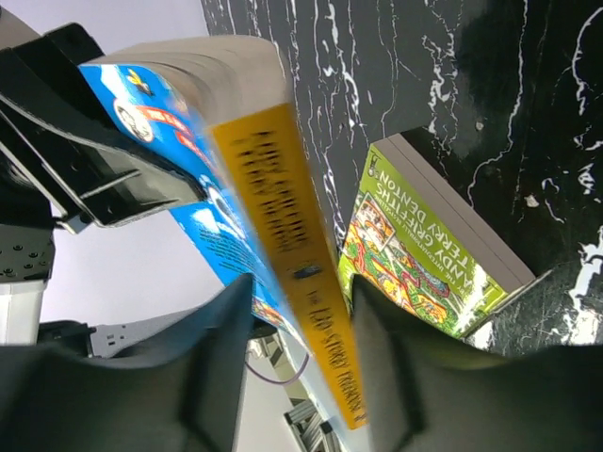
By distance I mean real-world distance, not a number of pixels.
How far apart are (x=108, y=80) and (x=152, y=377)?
15.1 cm

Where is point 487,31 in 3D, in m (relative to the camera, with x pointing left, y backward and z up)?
(-0.088, -0.176, 0.096)

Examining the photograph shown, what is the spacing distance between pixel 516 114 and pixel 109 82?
0.623 feet

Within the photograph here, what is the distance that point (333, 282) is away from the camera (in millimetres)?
129

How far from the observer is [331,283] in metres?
0.129

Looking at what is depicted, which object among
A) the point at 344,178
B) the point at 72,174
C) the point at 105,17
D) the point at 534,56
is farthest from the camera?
the point at 105,17

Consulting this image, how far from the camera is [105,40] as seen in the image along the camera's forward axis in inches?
24.46

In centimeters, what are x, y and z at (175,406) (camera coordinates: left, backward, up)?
(2.2, -6.2, -3.0)

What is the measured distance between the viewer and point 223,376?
0.316 ft

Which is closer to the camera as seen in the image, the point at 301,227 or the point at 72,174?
the point at 301,227

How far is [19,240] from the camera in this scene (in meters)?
0.279

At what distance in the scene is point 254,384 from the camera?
2.578 m

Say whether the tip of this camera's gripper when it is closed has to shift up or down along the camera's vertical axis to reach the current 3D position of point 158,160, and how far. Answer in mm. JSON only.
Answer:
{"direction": "up", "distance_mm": 54}

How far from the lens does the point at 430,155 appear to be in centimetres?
24.5

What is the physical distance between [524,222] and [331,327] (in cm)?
12.8

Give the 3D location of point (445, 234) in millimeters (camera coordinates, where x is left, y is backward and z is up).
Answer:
(-84, -222, -3)

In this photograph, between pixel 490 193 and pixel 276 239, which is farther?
pixel 490 193

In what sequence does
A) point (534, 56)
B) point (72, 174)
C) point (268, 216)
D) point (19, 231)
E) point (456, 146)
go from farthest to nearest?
point (19, 231) → point (456, 146) → point (72, 174) → point (534, 56) → point (268, 216)

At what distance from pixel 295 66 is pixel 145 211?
0.245m

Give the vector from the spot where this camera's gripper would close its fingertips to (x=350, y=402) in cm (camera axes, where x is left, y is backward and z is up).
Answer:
(-2.4, -3.4, -6.7)

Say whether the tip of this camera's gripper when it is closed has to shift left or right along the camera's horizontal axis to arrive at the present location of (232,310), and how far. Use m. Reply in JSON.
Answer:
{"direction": "left", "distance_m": 0.019}

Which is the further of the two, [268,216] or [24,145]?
[24,145]

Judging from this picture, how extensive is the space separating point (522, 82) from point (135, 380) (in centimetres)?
19.5

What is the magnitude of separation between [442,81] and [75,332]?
515 millimetres

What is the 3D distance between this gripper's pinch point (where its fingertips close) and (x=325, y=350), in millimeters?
32

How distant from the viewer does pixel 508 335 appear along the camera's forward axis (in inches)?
9.47

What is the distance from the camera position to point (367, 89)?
280 millimetres
